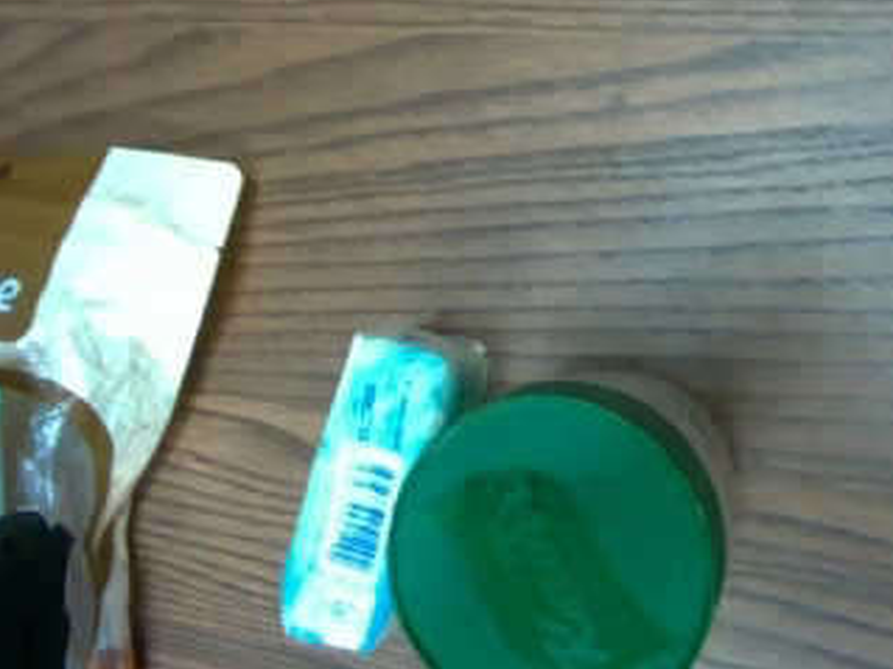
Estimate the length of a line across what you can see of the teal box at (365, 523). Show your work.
True size ≈ 7.6 cm
Endpoints: (325, 645), (427, 337)
Size in pixels = √((427 − 325)² + (645 − 337)²) = 324 px
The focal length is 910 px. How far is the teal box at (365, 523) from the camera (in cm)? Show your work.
Depth = focal length × true size ÷ size in pixels = 910 × 7.6 ÷ 324 = 21.3 cm
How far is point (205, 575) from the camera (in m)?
0.282
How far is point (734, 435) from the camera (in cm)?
24.6
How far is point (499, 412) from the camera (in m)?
0.178
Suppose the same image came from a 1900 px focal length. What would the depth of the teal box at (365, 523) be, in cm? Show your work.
Depth = focal length × true size ÷ size in pixels = 1900 × 7.6 ÷ 324 = 44.6 cm
